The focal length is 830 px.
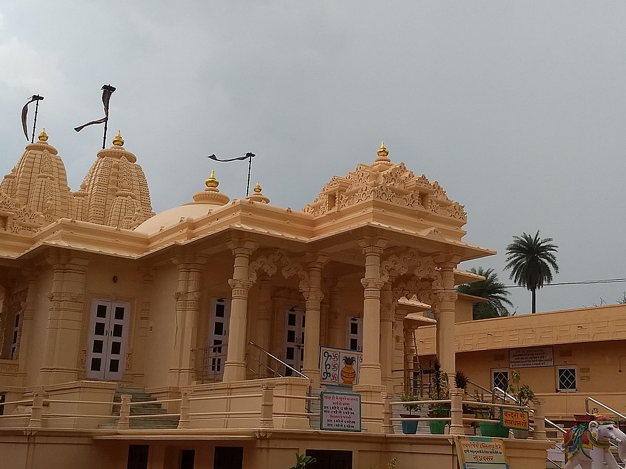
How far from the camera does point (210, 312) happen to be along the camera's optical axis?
2027cm

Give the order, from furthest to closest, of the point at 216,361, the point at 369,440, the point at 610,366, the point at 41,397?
1. the point at 610,366
2. the point at 216,361
3. the point at 41,397
4. the point at 369,440

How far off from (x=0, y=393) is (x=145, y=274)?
15.8 feet

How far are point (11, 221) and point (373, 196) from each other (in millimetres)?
11383

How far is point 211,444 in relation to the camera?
14211 millimetres

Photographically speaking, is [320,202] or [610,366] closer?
[320,202]

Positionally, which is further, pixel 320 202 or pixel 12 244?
pixel 12 244

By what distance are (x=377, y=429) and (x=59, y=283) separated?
995cm

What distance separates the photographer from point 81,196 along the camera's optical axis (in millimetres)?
28336

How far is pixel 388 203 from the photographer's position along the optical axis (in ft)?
56.7

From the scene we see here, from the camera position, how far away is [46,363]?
20297 millimetres

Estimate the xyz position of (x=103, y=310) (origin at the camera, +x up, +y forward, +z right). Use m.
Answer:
(-1.94, 21.30, -5.33)

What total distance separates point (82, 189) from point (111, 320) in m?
9.23

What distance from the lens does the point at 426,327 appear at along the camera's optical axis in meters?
34.4

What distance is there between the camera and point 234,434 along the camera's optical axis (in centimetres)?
1314

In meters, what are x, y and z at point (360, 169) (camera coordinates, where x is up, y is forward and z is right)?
(1.42, 18.29, 1.05)

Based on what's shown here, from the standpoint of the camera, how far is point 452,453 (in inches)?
514

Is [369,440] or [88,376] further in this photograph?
[88,376]

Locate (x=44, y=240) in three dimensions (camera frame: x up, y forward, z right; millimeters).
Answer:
(-152, 20948, -6675)

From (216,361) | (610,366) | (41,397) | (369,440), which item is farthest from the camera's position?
(610,366)

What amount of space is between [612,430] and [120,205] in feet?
60.6

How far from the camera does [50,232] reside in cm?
2149

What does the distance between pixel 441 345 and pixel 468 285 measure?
40.8m
